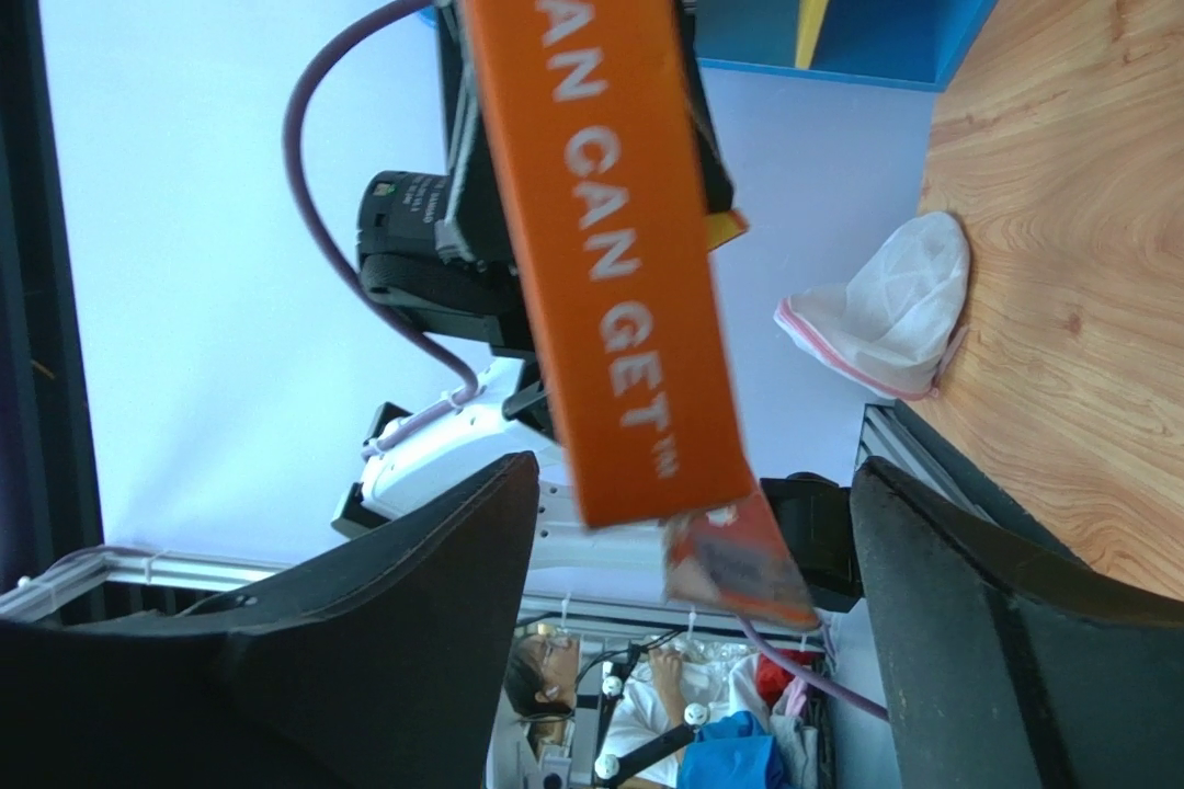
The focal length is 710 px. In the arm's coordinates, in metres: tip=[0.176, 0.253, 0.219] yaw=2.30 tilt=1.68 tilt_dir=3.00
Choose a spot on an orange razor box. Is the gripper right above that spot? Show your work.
Orange razor box: pixel (577, 61)
Spot straight below the gripper: right of the image
Error right in the image ≈ 0.056 m, ignoring height (the point only appears left of the landing spot because of the viewpoint)
Error up in the image ≈ -0.065 m
Image right, in the arm's axes = (cos(yaw), sin(yaw)) = (cos(2.30), sin(2.30)) = (-0.666, 0.746)
Image up, in the arm's axes = (-sin(yaw), cos(yaw)) = (-0.746, -0.666)
Move = error right × image right + error up × image up = 0.056 × (-0.666, 0.746) + (-0.065) × (-0.746, -0.666) = (0.011, 0.085) m
Goal = tip + move = (0.176, 0.253) + (0.011, 0.085) = (0.187, 0.338) m
Distance to move = √(0.011² + 0.085²) = 0.086 m
Lined up (within 0.02 m)? 0.086 ≥ 0.02, so no
